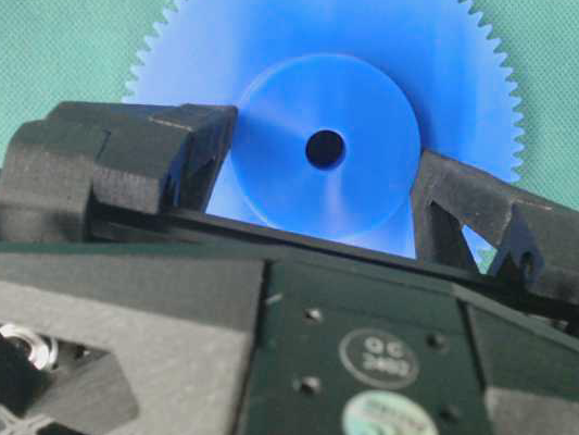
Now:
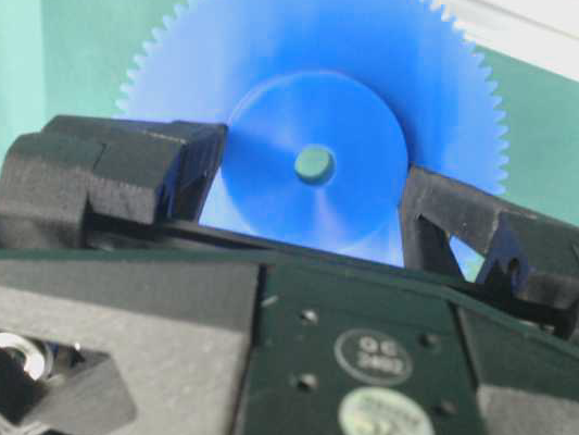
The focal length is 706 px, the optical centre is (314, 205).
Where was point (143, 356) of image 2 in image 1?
moved
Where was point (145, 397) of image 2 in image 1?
moved
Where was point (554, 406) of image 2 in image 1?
moved
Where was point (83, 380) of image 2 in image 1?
moved
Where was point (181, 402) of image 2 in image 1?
moved
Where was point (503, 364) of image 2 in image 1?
on the gripper
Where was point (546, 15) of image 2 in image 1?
out of view
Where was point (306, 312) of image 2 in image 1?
moved
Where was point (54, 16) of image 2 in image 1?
out of view
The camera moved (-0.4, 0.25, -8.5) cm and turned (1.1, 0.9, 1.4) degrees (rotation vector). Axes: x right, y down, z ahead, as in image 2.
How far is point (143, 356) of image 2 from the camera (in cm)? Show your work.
Match in image 1: it moved, so can't triangulate
Depth: about 8.9 cm
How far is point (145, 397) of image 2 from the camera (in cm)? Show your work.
Match in image 1: it moved, so can't triangulate
Depth: about 9.0 cm
